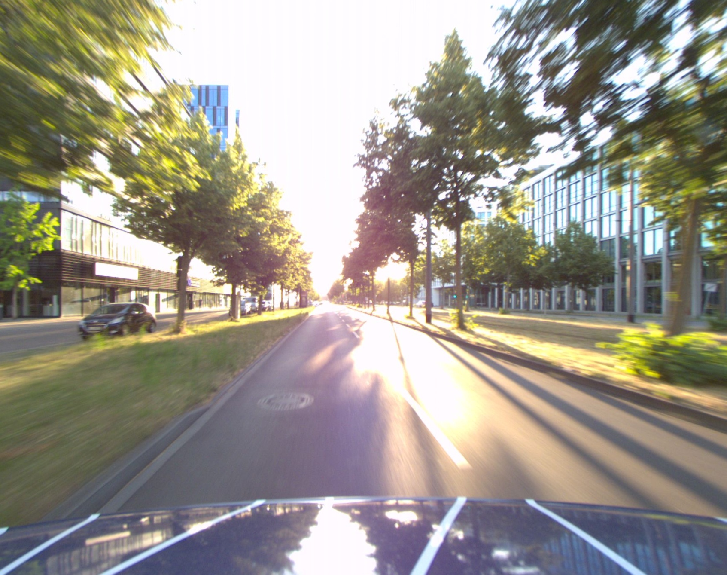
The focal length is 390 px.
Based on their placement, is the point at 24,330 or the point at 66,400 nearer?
the point at 66,400

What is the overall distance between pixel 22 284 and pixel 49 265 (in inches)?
426

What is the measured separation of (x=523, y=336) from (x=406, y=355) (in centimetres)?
689

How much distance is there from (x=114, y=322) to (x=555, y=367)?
14.8 m

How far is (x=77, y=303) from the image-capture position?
29.0 meters

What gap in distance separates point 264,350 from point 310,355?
148 cm

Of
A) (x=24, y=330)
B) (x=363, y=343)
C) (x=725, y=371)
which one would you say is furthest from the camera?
(x=24, y=330)

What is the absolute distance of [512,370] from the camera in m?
9.11

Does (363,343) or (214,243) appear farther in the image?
(214,243)

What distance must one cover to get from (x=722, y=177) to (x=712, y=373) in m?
3.15

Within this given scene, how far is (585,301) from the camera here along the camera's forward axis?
64.4 meters

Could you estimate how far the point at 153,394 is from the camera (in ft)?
17.6

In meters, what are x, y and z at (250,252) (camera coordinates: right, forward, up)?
(-6.71, 22.29, 2.02)

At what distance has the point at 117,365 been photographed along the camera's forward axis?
842 centimetres

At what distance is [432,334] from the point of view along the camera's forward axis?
16.6 m

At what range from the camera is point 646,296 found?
57.3 m

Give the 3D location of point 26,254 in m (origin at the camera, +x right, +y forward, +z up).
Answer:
(-22.46, 24.12, 2.23)

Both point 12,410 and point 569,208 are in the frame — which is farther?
point 569,208

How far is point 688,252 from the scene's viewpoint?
22.1 feet

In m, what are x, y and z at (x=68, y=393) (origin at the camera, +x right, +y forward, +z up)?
(-4.96, 6.06, -1.78)

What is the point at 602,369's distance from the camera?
8.29m

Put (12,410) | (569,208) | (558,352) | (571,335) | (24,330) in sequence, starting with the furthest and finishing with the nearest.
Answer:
1. (569,208)
2. (24,330)
3. (571,335)
4. (558,352)
5. (12,410)

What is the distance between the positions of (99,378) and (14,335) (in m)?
13.6
